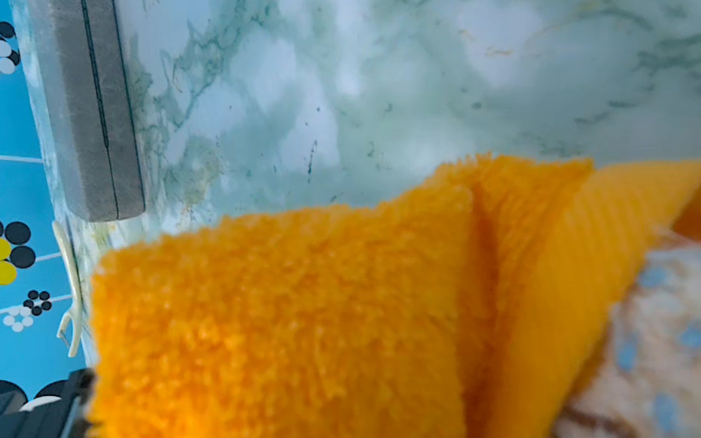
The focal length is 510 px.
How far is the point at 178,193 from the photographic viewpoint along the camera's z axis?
27.3cm

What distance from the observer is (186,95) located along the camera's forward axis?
0.249 meters

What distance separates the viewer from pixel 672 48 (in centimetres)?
9.4

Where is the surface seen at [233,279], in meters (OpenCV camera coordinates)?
(-0.014, 0.007, 0.062)

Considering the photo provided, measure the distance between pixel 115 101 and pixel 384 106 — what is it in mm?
216

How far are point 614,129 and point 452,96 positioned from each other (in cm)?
4.1

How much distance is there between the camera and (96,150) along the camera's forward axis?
11.79 inches

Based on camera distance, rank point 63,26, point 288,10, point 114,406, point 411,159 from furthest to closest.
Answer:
1. point 63,26
2. point 288,10
3. point 411,159
4. point 114,406

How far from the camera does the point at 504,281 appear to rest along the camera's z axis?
2.65 inches

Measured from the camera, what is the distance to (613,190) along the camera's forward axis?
0.218ft

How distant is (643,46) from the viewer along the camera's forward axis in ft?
0.320

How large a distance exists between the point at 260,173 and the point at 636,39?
0.455 feet

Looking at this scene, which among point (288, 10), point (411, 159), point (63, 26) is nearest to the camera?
point (411, 159)

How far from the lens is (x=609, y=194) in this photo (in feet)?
0.217

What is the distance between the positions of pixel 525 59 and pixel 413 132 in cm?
3.5

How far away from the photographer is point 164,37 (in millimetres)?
260

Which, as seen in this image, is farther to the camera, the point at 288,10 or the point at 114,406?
the point at 288,10

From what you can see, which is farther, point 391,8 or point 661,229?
point 391,8

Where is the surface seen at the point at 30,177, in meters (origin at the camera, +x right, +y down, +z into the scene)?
(-0.400, -0.045, 0.640)

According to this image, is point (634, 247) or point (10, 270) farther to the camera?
point (10, 270)

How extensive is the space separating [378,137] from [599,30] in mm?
64

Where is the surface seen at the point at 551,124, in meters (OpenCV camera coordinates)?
(0.043, -0.018, 0.112)
